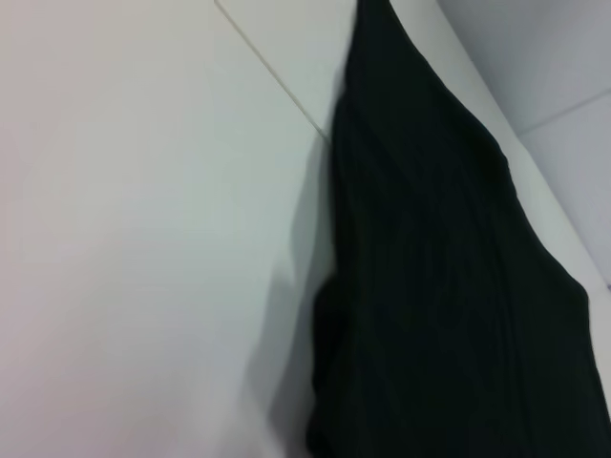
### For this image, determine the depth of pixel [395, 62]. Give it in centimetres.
Around 49.6 centimetres

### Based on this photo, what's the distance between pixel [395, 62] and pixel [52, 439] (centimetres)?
Around 43.0 centimetres

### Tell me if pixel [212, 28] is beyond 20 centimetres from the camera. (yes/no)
Yes

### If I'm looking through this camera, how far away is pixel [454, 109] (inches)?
Around 22.9 inches

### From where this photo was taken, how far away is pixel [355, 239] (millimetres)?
Around 301 millimetres

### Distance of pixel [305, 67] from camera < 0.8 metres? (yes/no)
Yes

